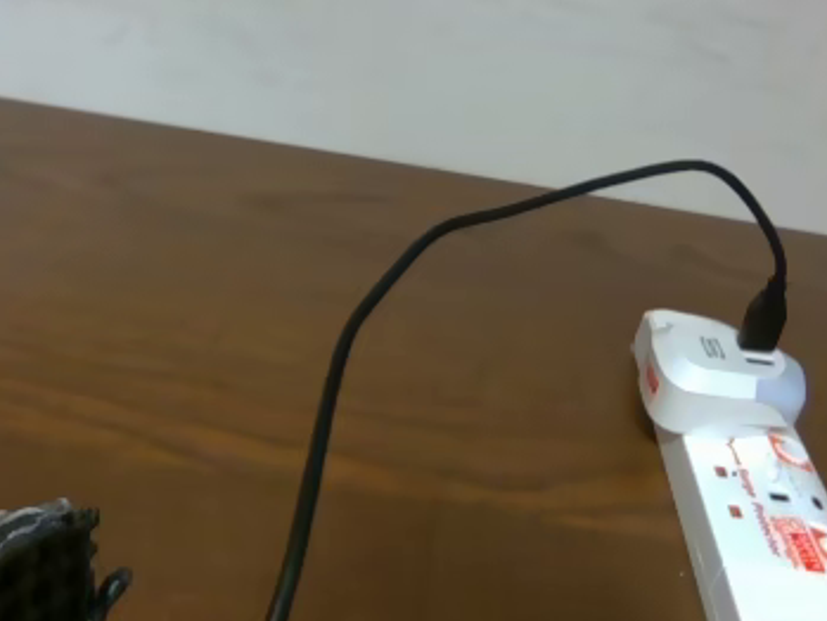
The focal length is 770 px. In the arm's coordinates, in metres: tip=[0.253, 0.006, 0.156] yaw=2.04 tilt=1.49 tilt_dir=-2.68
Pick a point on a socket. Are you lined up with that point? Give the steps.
Socket: pixel (764, 541)
Where the gripper would land if lowered straight down: below the picture
Gap right in the picture ≈ 0.138 m
Gap up in the picture ≈ 0.145 m
Picture right, in the arm's axes = (cos(yaw), sin(yaw)) = (cos(2.04), sin(2.04)) = (-0.452, 0.892)
Picture up, in the arm's axes = (-sin(yaw), cos(yaw)) = (-0.892, -0.452)
Move = gap right · picture right + gap up · picture up = 0.138 · (-0.452, 0.892) + 0.145 · (-0.892, -0.452) = (-0.192, 0.058) m
New position = tip + move = (0.253, 0.006) + (-0.192, 0.058) = (0.061, 0.064) m
Distance to move = √((-0.192)² + 0.058²) = 0.201 m
Lined up (within 0.02 m)? 0.201 ≥ 0.02, so no
